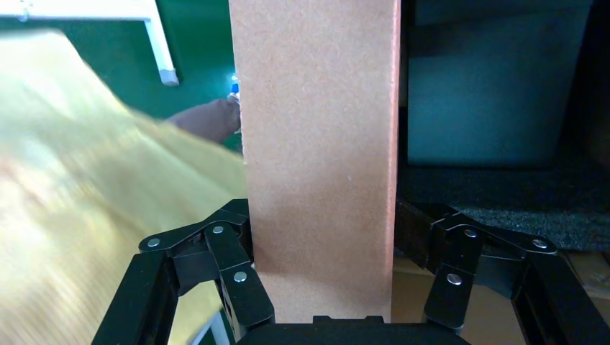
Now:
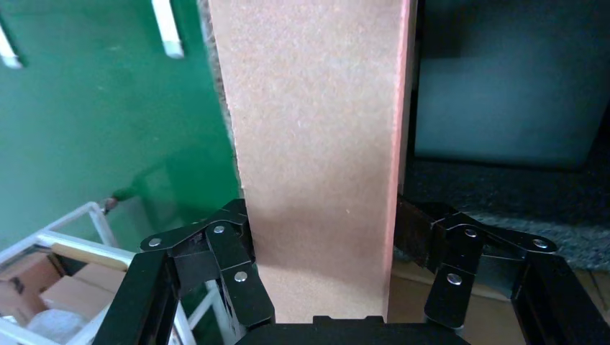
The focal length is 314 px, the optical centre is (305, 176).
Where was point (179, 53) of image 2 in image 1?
[174, 81]
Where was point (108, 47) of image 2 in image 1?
[104, 77]
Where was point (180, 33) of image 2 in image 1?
[175, 63]
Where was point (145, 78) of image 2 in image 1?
[140, 105]
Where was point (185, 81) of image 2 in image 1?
[180, 107]
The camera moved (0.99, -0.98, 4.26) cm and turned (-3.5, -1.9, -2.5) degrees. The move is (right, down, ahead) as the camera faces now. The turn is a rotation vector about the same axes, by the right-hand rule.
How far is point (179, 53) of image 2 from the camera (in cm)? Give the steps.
Same point in image 1: (174, 81)
Lens distortion: small
Without the rotation = (174, 81) rotated by (3.5, 1.9, 2.5) degrees = (188, 56)
Disparity in x = 188 - 179 = 9 px, too small to triangulate
Depth ≈ 92.1 cm
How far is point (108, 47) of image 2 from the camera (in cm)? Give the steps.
Same point in image 1: (104, 77)
Lens distortion: small
Without the rotation = (104, 77) rotated by (3.5, 1.9, 2.5) degrees = (119, 49)
Disparity in x = 119 - 108 = 11 px
Pixels from centre = 119 - 305 = -186 px
Depth = (focal length × move right - pixels from centre × move ahead) / disparity = (314 × 0.99 - (-186) × 4.26) / 11 = (310.86 - (-792.36)) / 11 = 1103.22 / 11 = 100.3 cm
